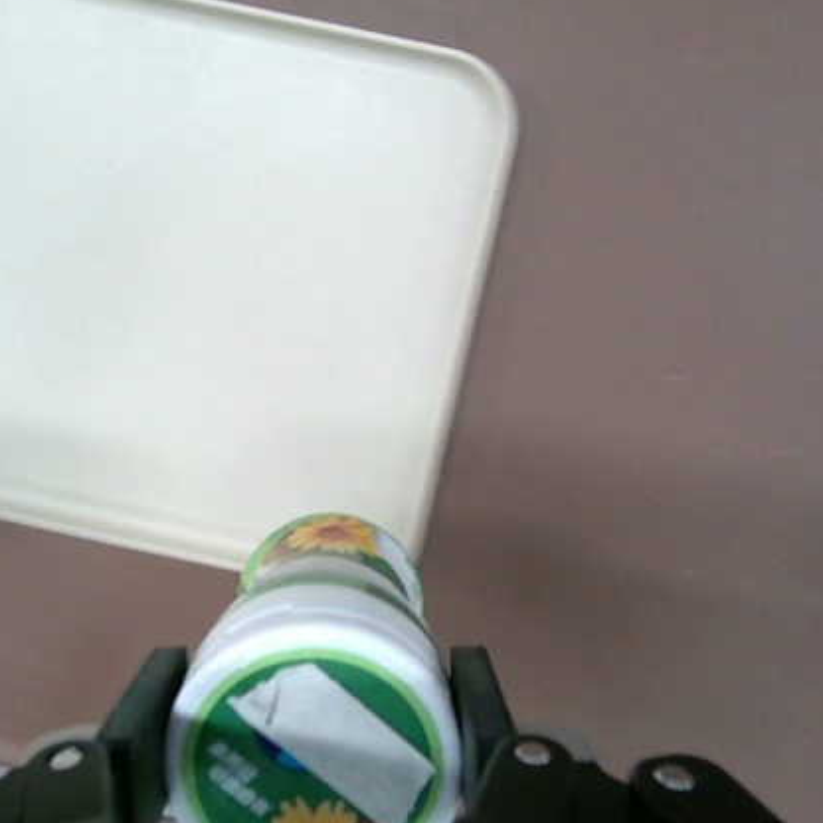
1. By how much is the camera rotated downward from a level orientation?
~78 degrees.
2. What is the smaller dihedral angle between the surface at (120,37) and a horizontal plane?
~0 degrees.
